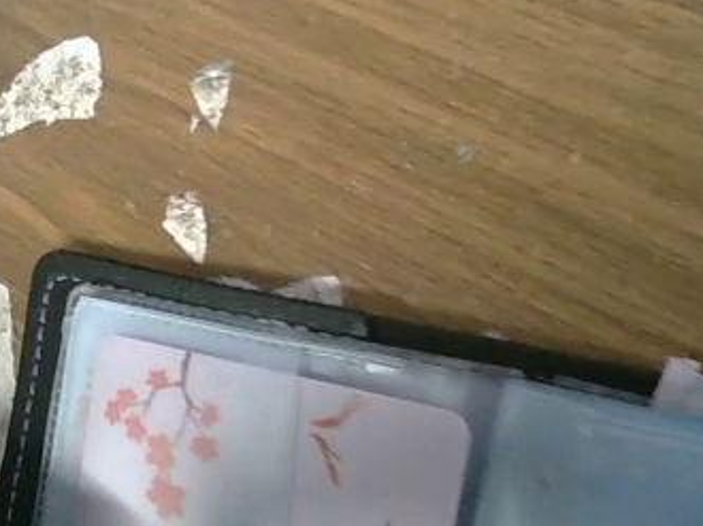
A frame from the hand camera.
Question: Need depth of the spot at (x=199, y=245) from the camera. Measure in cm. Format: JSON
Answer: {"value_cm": 12.1}

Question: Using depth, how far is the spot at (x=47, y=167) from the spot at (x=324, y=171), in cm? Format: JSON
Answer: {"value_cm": 4.9}

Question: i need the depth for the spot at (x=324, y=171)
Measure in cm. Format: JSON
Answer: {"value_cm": 11.4}

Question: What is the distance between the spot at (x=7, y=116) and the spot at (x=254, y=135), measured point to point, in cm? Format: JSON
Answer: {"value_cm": 4.8}

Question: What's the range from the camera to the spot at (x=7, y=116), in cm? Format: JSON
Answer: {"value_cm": 13.7}

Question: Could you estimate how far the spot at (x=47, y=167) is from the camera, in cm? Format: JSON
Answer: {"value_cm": 13.3}

